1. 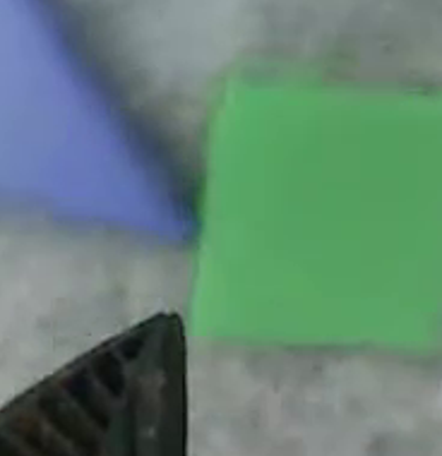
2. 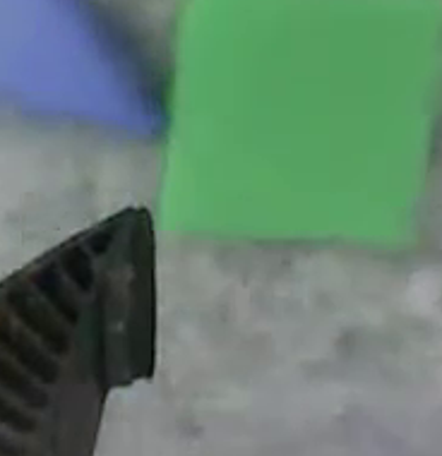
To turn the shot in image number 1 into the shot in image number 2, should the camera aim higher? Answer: no
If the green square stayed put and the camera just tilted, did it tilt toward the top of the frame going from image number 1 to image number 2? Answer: no
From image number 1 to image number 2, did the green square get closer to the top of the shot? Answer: yes
